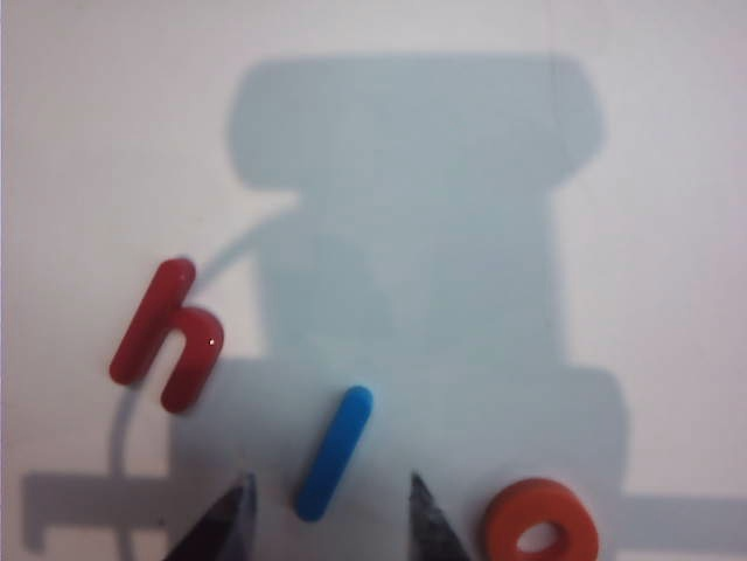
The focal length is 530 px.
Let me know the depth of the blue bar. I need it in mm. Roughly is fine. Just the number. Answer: 122
